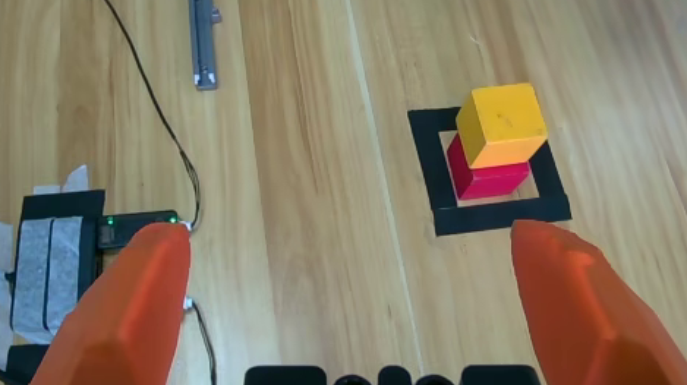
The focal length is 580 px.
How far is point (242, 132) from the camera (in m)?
0.428
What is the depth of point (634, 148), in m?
0.439
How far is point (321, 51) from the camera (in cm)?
45.6
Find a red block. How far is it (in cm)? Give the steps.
Position in the image: (473, 183)
Opposite edges: (448, 162), (514, 190)
Size in pixels = sqrt((514 - 448)^2 + (190 - 162)^2) = 72 px
Real size: about 5.0 cm
Depth = focal length * real size / size in pixels = 580 * 5.0 / 72 = 40.3 cm
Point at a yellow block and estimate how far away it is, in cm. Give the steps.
Position in the image: (500, 123)
Opposite edges: (459, 131), (542, 119)
Size in pixels = sqrt((542 - 459)^2 + (131 - 119)^2) = 84 px
Real size: about 5.2 cm
Depth = focal length * real size / size in pixels = 580 * 5.2 / 84 = 35.9 cm
